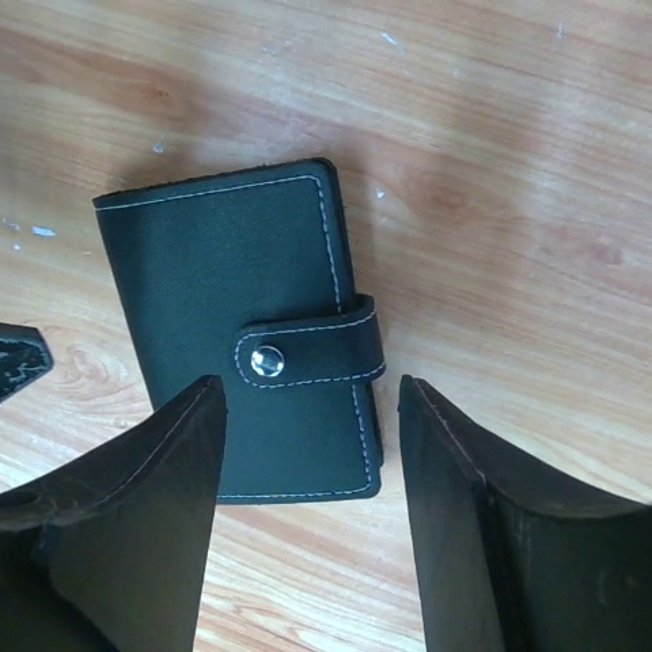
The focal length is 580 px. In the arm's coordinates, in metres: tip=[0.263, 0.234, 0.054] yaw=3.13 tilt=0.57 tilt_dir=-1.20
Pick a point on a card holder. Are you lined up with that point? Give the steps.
Card holder: at (226, 245)
Going straight down, the gripper lands at: (305, 364)
Offset right in the picture ≈ -0.024 m
Offset up in the picture ≈ 0.032 m
Picture right, in the arm's axes = (cos(yaw), sin(yaw)) = (cos(3.13), sin(3.13)) = (-1.000, 0.012)
Picture up, in the arm's axes = (-sin(yaw), cos(yaw)) = (-0.012, -1.000)
Move = offset right · picture right + offset up · picture up = -0.024 · (-1.000, 0.012) + 0.032 · (-0.012, -1.000) = (0.024, -0.032) m
Goal = tip + move = (0.263, 0.234) + (0.024, -0.032) = (0.287, 0.202) m
Length of the move = √(0.024² + (-0.032)²) = 0.040 m
Lined up (within 0.02 m)? 0.040 ≥ 0.02, so no
